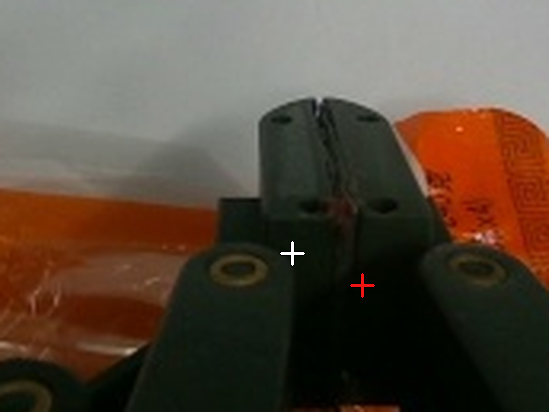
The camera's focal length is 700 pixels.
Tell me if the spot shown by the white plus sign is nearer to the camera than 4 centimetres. nope
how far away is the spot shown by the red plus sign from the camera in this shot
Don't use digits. eight centimetres
